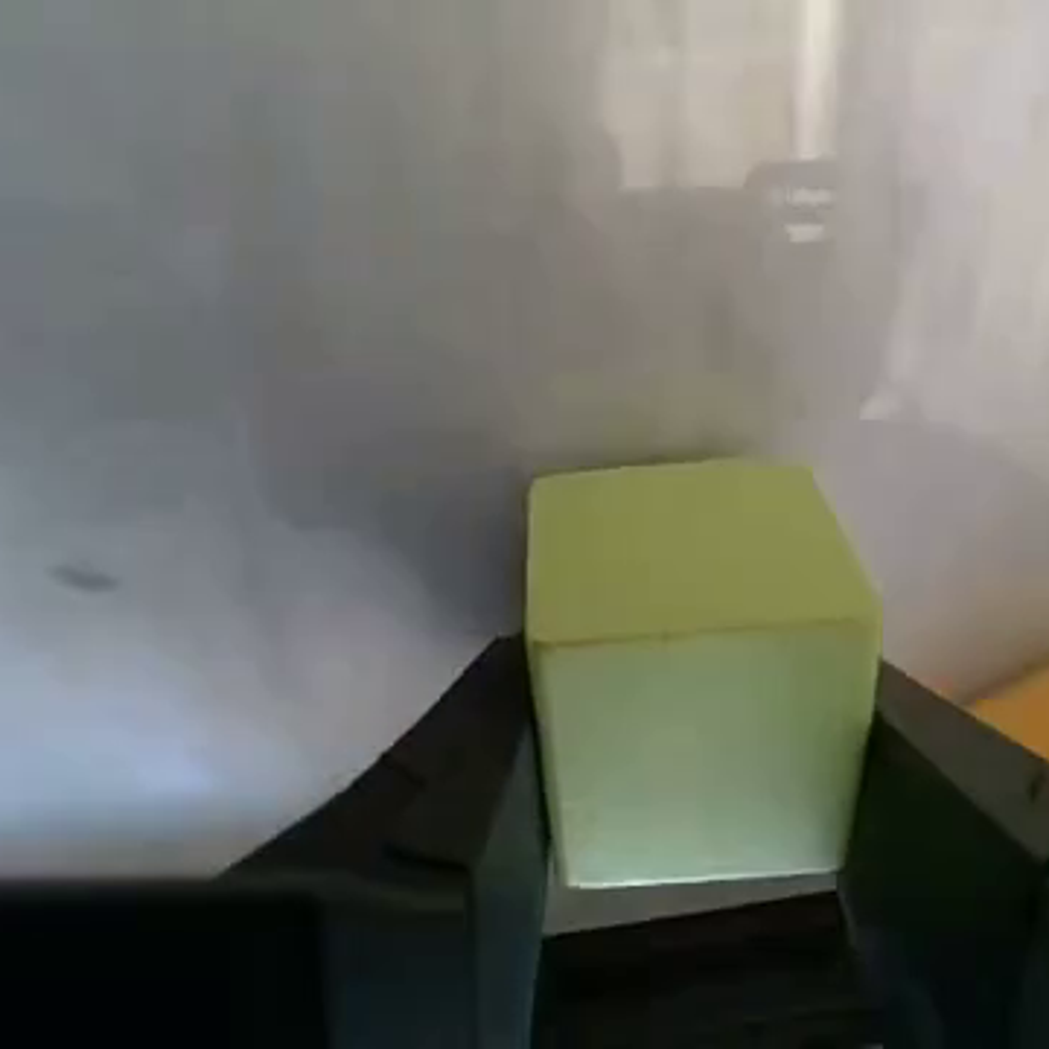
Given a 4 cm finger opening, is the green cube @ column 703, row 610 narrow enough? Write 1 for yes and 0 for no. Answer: 1
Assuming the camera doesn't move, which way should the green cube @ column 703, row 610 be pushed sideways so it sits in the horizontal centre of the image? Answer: left
